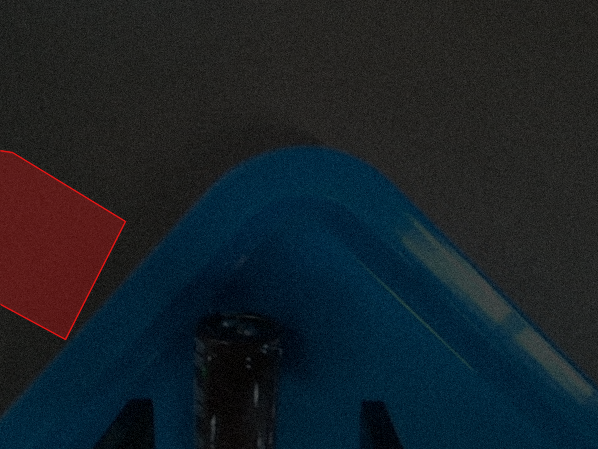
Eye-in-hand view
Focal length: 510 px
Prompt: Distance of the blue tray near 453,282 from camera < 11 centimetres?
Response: no

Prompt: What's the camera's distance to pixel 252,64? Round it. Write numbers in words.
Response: seventeen centimetres

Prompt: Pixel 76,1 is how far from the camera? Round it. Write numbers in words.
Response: seventeen centimetres

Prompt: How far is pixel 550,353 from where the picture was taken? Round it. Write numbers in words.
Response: fifteen centimetres

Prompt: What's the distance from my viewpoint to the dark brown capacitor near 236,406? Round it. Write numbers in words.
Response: fifteen centimetres

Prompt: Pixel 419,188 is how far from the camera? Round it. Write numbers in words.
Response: seventeen centimetres

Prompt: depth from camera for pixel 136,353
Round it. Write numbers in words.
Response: sixteen centimetres

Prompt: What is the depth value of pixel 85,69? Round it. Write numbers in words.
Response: seventeen centimetres

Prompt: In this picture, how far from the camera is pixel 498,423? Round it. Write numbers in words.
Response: nineteen centimetres

